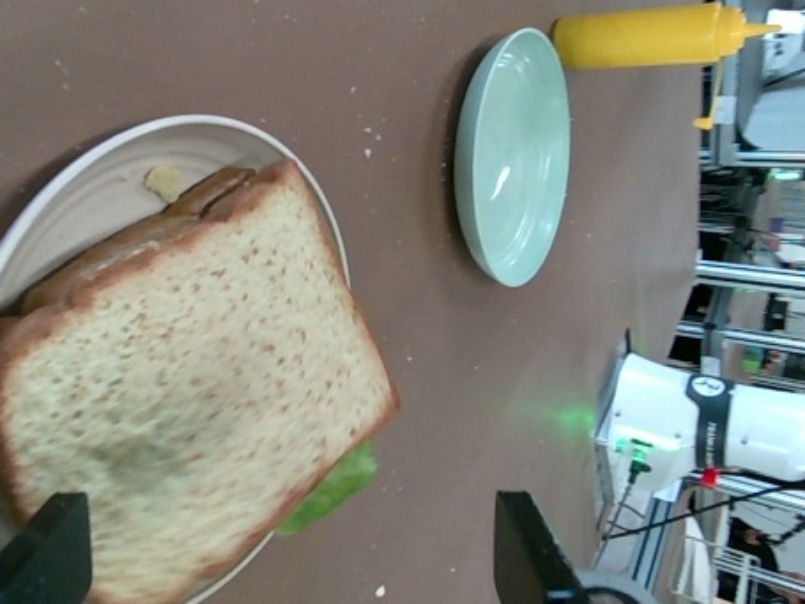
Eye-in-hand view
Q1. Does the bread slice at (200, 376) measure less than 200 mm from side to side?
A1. Yes

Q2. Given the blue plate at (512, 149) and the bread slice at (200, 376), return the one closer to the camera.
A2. The bread slice

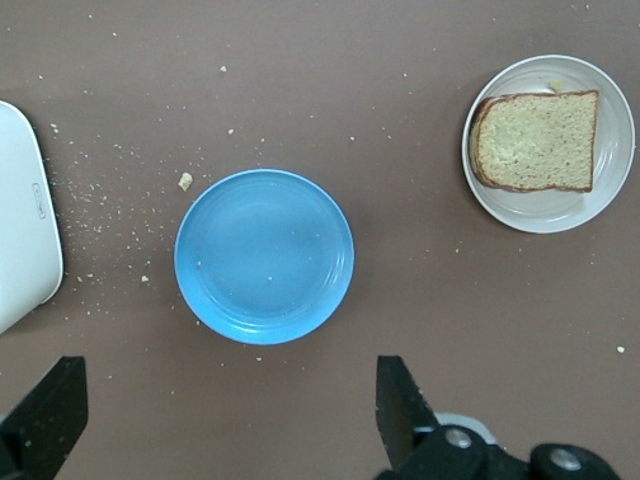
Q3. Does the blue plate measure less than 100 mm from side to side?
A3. No

